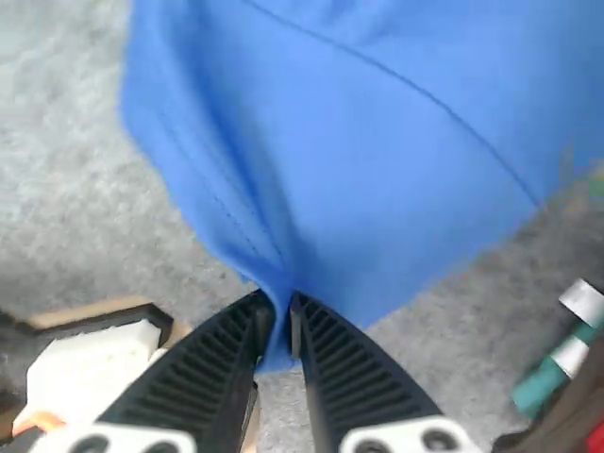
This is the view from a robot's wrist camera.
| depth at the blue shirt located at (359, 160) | 16.0 centimetres |
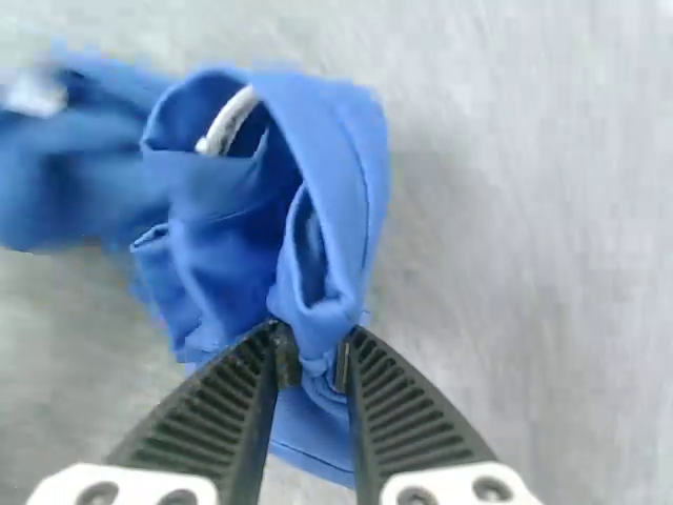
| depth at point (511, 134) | 28.6 centimetres |
